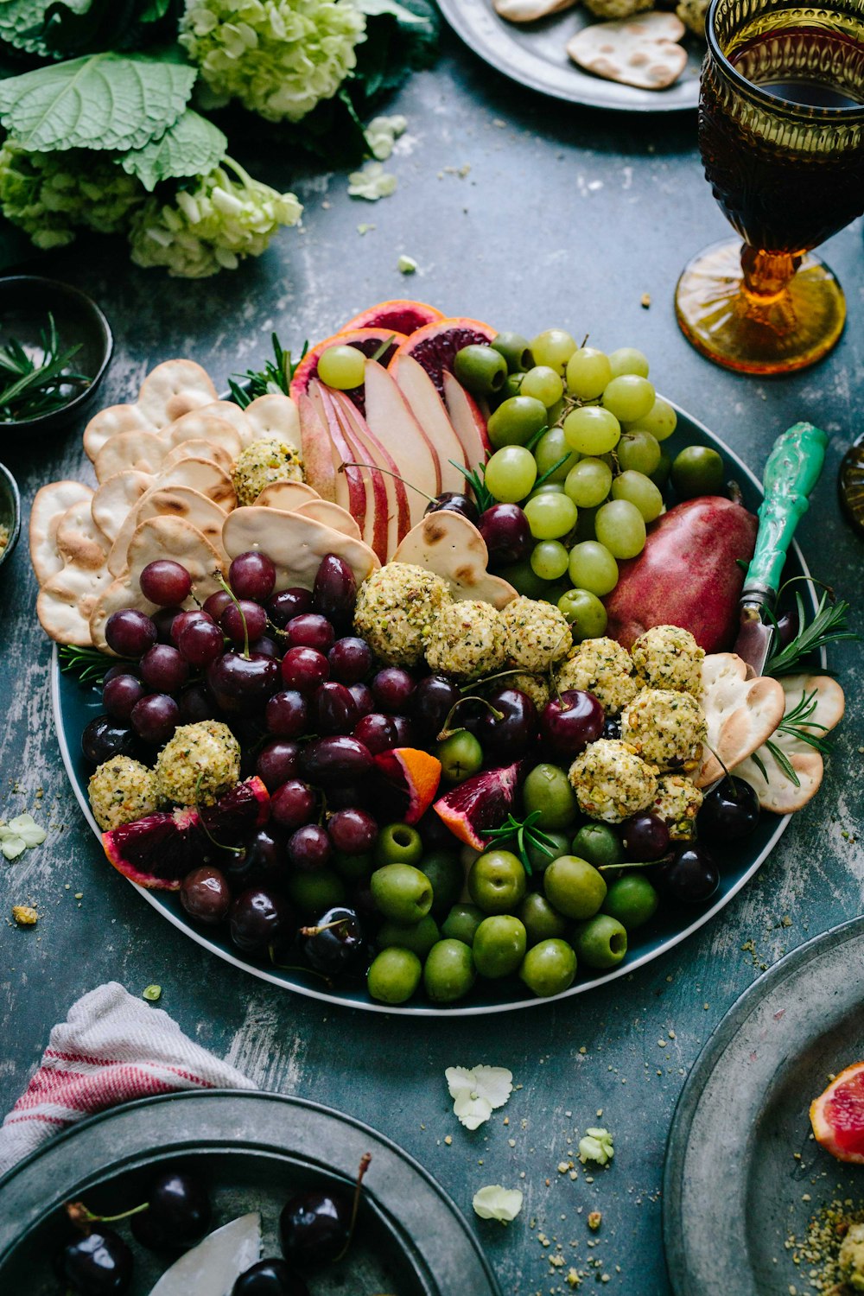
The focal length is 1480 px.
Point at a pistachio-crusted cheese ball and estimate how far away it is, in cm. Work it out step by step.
Location: (399, 611)
Edges: (381, 660), (416, 565)
Span in the image = √((416 - 381)² + (660 - 565)²) = 101 px
Physical span ≈ 4.0 cm
Distance from the camera = focal length · physical span / span in the image = 1480 · 4.0 / 101 = 58.6 cm
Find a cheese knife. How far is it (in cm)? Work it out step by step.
Location: (778, 534)
Edges: (754, 674), (803, 422)
Span in the image = √((803 - 754)² + (674 - 422)²) = 257 px
Physical span ≈ 10.9 cm
Distance from the camera = focal length · physical span / span in the image = 1480 · 10.9 / 257 = 62.8 cm
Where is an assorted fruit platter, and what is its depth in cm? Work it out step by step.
Location: (425, 665)
Edges: (36, 549), (820, 775)
Span in the image = √((820 - 36)² + (775 - 549)²) = 816 px
Physical span ≈ 32.7 cm
Distance from the camera = focal length · physical span / span in the image = 1480 · 32.7 / 816 = 59.3 cm
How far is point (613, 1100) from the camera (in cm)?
56.6
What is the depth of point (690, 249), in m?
0.766
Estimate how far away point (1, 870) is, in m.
0.616
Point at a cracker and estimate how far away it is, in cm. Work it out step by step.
Location: (293, 544)
Edges: (225, 526), (378, 567)
Span in the image = √((378 - 225)² + (567 - 526)²) = 158 px
Physical span ≈ 6.5 cm
Distance from the camera = focal length · physical span / span in the image = 1480 · 6.5 / 158 = 60.9 cm
